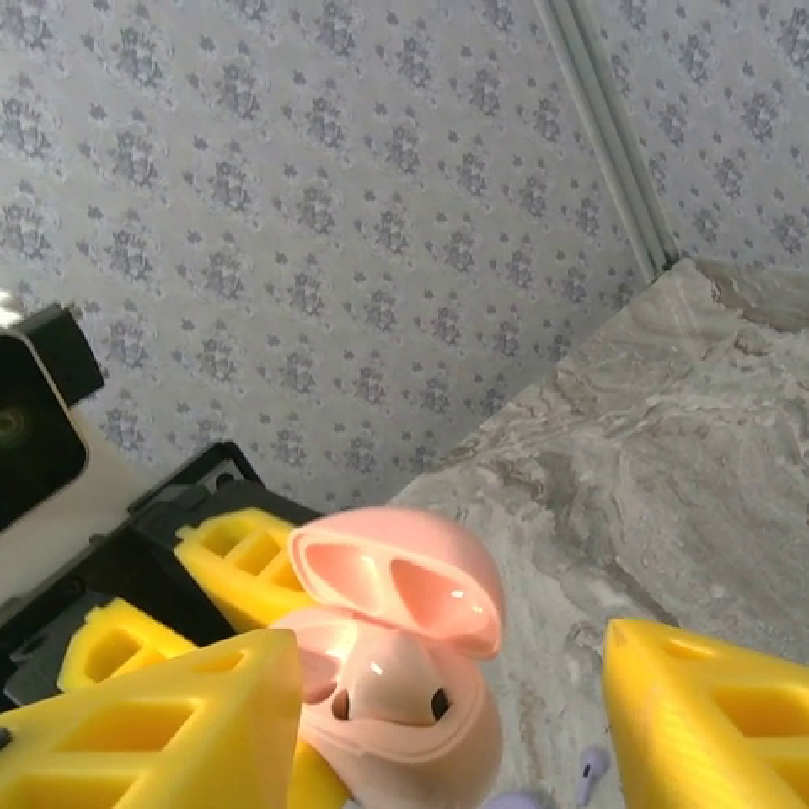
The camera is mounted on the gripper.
Q1. is the lavender earbud located at (594,759) on the right or left of the robot hand in this shot?
A1. right

Q2. The case located at (401,717) is where the lavender earbud located at (594,759) has to end up. Which way does it move, left or right?
A2. left

Q3. If a person carried the lavender earbud located at (594,759) to the case located at (401,717), would they be moving it farther from the camera or closer to the camera?
A3. closer

